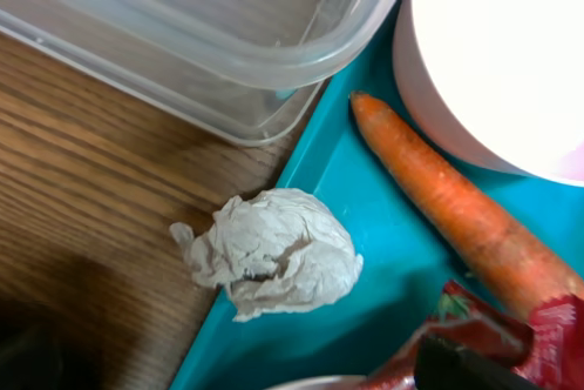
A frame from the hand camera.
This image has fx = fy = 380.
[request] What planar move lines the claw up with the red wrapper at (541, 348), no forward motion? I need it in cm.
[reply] 9.0 cm right, 1.3 cm down
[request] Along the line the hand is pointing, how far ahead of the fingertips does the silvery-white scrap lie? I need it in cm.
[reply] 3.1 cm
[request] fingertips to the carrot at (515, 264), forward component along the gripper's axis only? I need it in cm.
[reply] 4.7 cm
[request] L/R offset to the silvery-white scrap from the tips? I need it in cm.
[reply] 1.2 cm right
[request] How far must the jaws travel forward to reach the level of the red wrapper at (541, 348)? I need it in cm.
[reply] 1.2 cm
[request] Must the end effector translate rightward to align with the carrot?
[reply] yep
